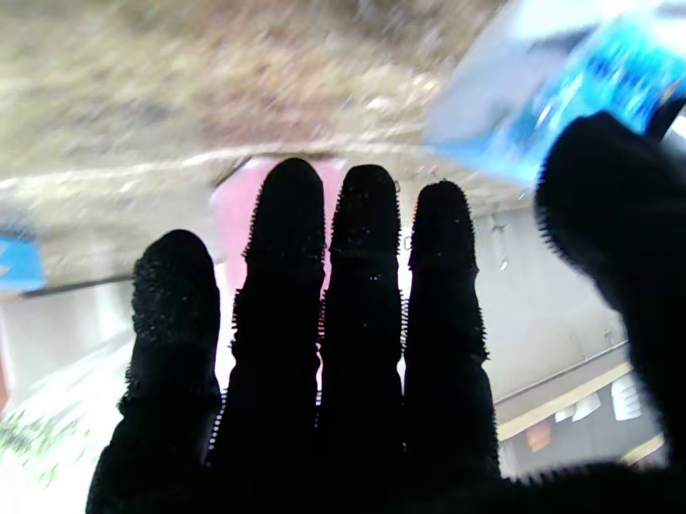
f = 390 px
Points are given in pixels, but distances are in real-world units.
Determine the distance from point (38, 161) to point (121, 191).
4.8cm.
What's the depth of the bottle at pixel (234, 214) in this frame?
20.3cm.
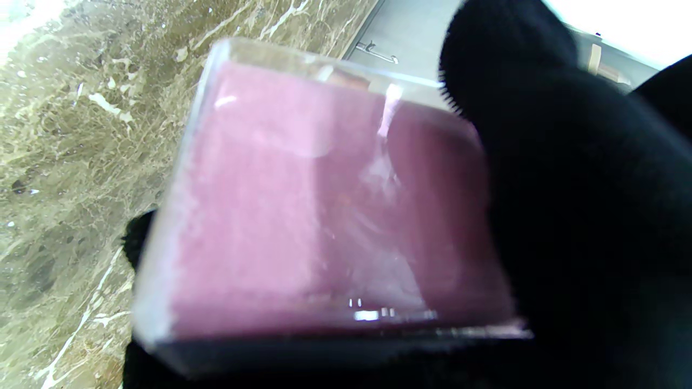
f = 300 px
Determine the distance from point (66, 181) to point (18, 193).
2.9cm.
What's the depth of point (18, 193) in this frame?
17.9cm.
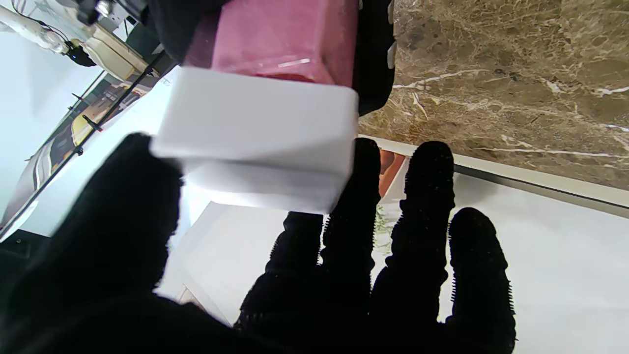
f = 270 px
Determine the distance from point (615, 323) to point (409, 116).
44.3cm.
What's the depth of point (544, 94) in this frame?
32.0cm.
